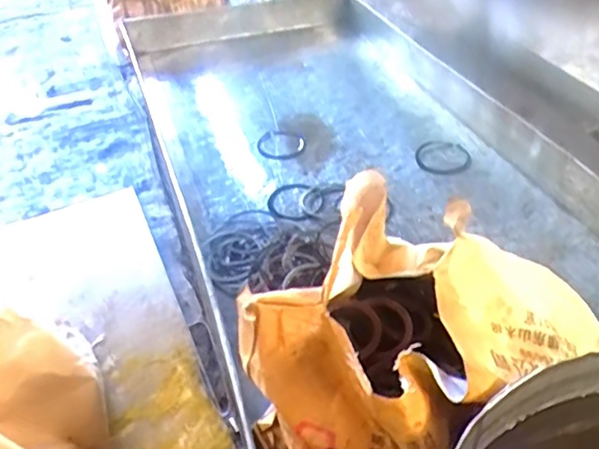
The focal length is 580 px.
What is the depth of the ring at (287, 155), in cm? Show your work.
Edges: (257, 144), (306, 145)
True span ≈ 11.5 cm
Span in the image = √((306 - 257)² + (145 - 144)²) = 49 px
Depth = focal length · true span / span in the image = 580 · 11.5 / 49 = 136.1 cm
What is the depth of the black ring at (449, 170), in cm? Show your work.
Edges: (414, 157), (471, 157)
True span ≈ 12.4 cm
Span in the image = 471 - 414 = 57 px
Depth = focal length · true span / span in the image = 580 · 12.4 / 57 = 126.2 cm
